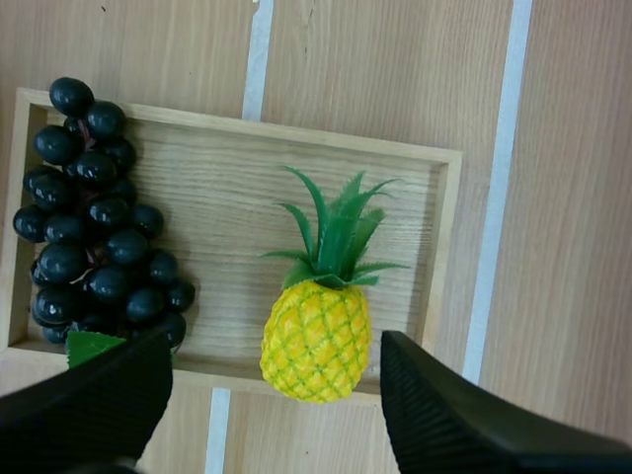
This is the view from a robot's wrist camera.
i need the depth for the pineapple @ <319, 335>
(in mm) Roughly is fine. 187
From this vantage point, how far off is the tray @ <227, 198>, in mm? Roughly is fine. 239
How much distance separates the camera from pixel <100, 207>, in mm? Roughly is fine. 203
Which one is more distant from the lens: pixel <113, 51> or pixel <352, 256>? pixel <113, 51>
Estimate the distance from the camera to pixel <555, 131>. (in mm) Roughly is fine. 246
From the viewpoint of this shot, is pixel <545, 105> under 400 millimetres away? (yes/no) yes
